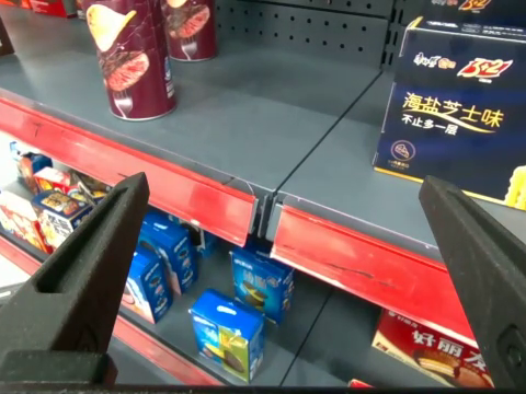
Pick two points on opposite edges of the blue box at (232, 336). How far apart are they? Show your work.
Physical span ≈ 12.5 cm
Endpoints: (190, 314), (262, 352)
Span in the image = √((262 - 190)² + (352 - 314)²) = 81 px
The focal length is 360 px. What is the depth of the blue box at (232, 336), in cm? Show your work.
Distance from the camera = focal length · physical span / span in the image = 360 · 12.5 / 81 = 55.6 cm
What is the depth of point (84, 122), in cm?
35.3
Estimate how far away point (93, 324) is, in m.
0.08
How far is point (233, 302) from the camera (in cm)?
53.7
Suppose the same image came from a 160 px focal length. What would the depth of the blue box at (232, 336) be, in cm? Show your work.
Distance from the camera = focal length · physical span / span in the image = 160 · 12.5 / 81 = 24.7 cm
